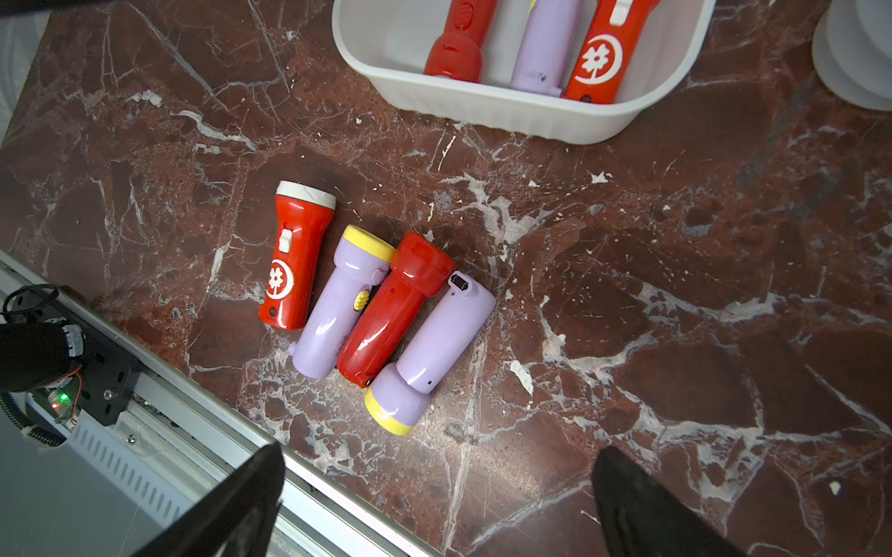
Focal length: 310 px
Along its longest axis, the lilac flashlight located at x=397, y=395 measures 11.8 centimetres.
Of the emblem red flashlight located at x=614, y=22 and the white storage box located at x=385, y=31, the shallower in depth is the emblem red flashlight.
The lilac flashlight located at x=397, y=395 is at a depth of 22.7 centimetres.
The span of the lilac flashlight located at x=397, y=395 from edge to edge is 3.5 centimetres.
